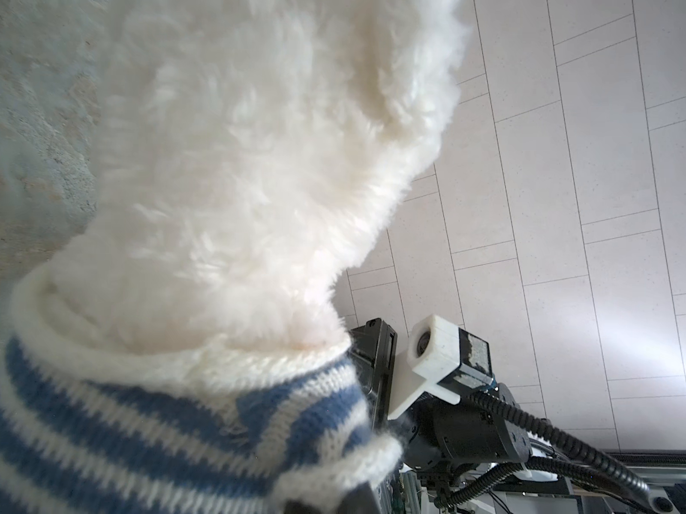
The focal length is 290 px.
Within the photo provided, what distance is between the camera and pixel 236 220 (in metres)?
0.066

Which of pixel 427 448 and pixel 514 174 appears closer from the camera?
pixel 427 448

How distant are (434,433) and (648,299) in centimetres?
64.3

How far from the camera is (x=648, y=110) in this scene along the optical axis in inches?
22.99

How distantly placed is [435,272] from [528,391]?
33.1 centimetres

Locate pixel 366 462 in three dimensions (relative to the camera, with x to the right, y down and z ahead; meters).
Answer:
(0.005, 0.045, 0.065)

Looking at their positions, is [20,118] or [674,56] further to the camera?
[674,56]

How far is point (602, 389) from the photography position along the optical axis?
633 mm

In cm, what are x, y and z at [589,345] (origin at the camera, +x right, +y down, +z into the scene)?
(52.9, 17.8, 63.4)

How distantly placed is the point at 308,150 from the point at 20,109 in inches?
10.98

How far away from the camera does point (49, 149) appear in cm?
21.9

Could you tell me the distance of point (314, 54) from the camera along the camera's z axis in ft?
0.212

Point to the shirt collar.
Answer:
(130, 363)

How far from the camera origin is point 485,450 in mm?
219

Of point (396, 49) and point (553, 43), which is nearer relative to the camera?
point (396, 49)

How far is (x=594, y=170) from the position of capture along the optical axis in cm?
61.1

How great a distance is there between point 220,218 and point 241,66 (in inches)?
1.18

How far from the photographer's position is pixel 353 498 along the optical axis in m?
0.059
